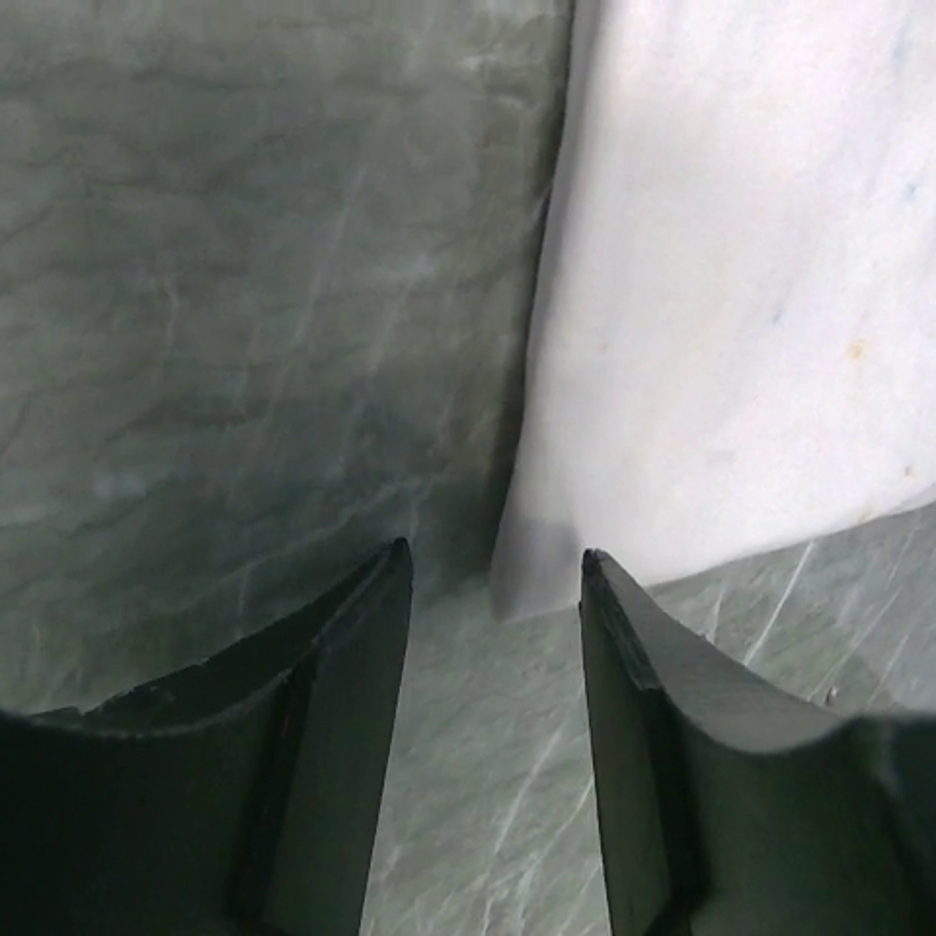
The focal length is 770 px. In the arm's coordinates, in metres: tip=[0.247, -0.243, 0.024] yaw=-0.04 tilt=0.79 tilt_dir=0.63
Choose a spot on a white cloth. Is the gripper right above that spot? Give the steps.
White cloth: pixel (831, 213)
Going straight down, the gripper lands at: (453, 535)
Error right in the picture ≈ 0.093 m
Error up in the picture ≈ 0.061 m
Picture right, in the arm's axes = (cos(yaw), sin(yaw)) = (cos(-0.04), sin(-0.04)) = (0.999, -0.040)
Picture up, in the arm's axes = (-sin(yaw), cos(yaw)) = (0.040, 0.999)
Move = error right * picture right + error up * picture up = 0.093 * (0.999, -0.040) + 0.061 * (0.040, 0.999) = (0.095, 0.057) m
Target = tip + move = (0.247, -0.243) + (0.095, 0.057) = (0.342, -0.186) m
Length of the move = sqrt(0.095^2 + 0.057^2) = 0.111 m
Lined up (within 0.02 m)? 0.111 >= 0.02, so no
